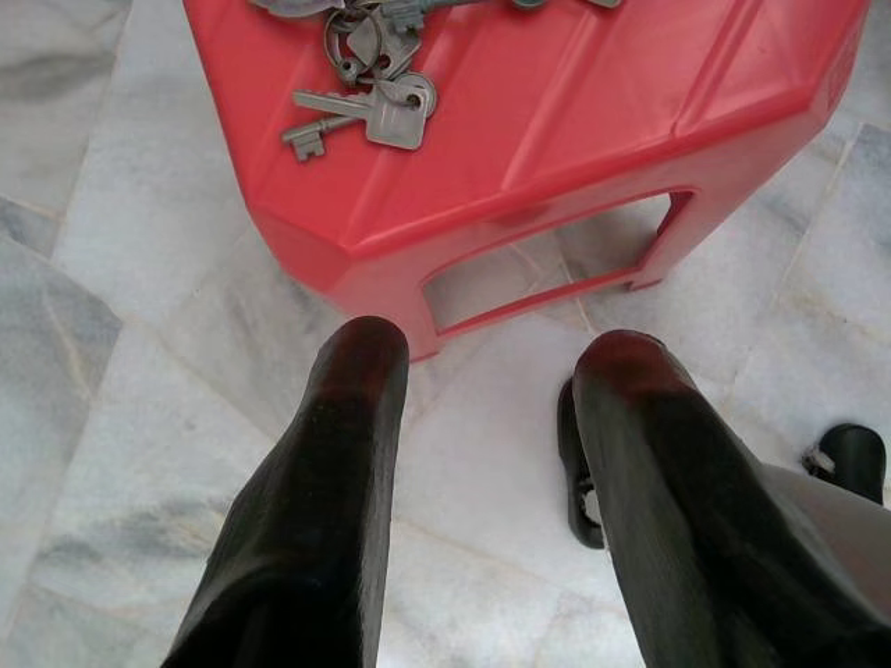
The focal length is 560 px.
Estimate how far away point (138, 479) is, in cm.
69.5
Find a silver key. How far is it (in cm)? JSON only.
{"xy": [394, 107], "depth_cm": 21.3}
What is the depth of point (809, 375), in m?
0.614
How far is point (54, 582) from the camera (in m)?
0.707
